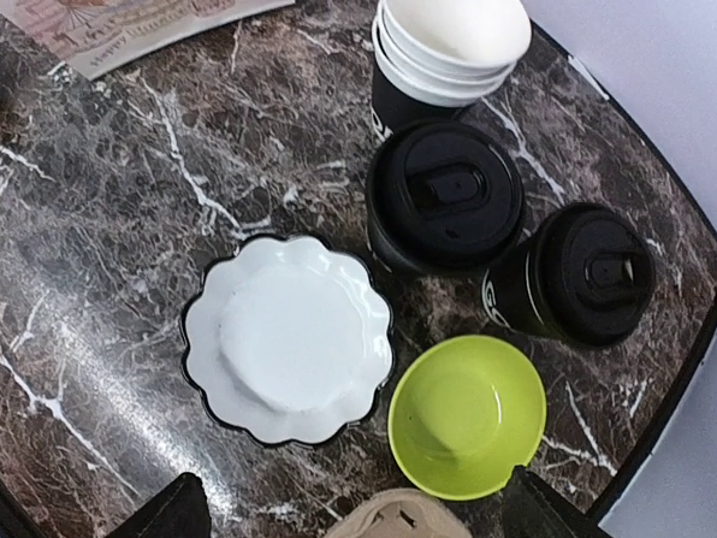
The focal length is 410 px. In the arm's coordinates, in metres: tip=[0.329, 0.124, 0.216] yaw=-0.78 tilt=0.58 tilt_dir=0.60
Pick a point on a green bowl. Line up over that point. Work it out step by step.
Green bowl: at (467, 415)
Going straight down, the gripper lands at: (324, 395)
Error right in the picture ≈ 0.106 m
Error up in the picture ≈ -0.019 m
Picture right, in the arm's axes = (cos(yaw), sin(yaw)) = (cos(-0.78), sin(-0.78)) = (0.711, -0.703)
Picture up, in the arm's axes = (-sin(yaw), cos(yaw)) = (0.703, 0.711)
Move = error right * picture right + error up * picture up = 0.106 * (0.711, -0.703) + (-0.019) * (0.703, 0.711) = (0.062, -0.088) m
New position = tip + move = (0.329, 0.124) + (0.062, -0.088) = (0.391, 0.036) m
Length of the move = sqrt(0.062^2 + (-0.088)^2) = 0.108 m
Lined up before moving (within 0.02 m)? 0.108 >= 0.02, so no
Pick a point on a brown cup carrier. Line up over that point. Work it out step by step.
Brown cup carrier: at (400, 534)
Going straight down, the gripper lands at: (324, 395)
Error right in the picture ≈ 0.059 m
Error up in the picture ≈ -0.119 m
Picture right, in the arm's axes = (cos(yaw), sin(yaw)) = (cos(-0.78), sin(-0.78)) = (0.711, -0.703)
Picture up, in the arm's axes = (-sin(yaw), cos(yaw)) = (0.703, 0.711)
Move = error right * picture right + error up * picture up = 0.059 * (0.711, -0.703) + (-0.119) * (0.703, 0.711) = (-0.042, -0.126) m
New position = tip + move = (0.329, 0.124) + (-0.042, -0.126) = (0.287, -0.002) m
Length of the move = sqrt((-0.042)^2 + (-0.126)^2) = 0.133 m
Lined up before moving (within 0.02 m)? 0.133 >= 0.02, so no
